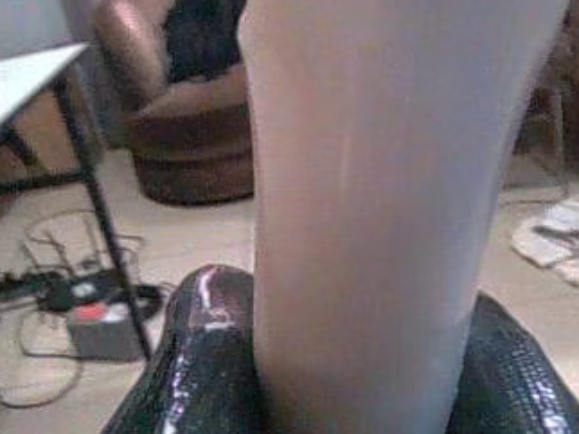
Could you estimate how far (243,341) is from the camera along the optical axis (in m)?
0.074

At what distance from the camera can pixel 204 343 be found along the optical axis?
0.074 meters

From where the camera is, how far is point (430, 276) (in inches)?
2.34

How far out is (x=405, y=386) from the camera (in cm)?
6.4

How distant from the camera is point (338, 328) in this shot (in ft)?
0.200

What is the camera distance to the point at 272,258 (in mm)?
62

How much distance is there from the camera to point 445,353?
0.065 metres

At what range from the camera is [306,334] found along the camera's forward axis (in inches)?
2.46
